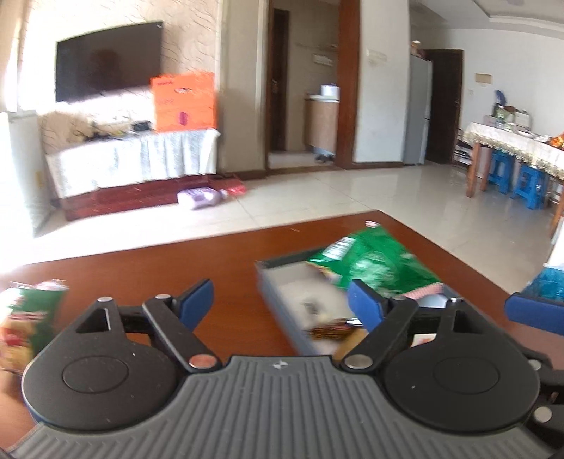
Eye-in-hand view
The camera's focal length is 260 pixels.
Euclidean distance the grey rectangular tray at pixel x=279, y=311 to pixel x=77, y=263	33.9 centimeters.
depth order pixel x=273, y=229 vs the reddish-brown wooden worktop at pixel x=141, y=268 - farther	Pixel x=273, y=229.
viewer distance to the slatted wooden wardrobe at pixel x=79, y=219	Not in this picture.
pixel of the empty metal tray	Empty metal tray not found.
depth at the shiny green snack bag at pixel x=374, y=265	25.2 centimeters.
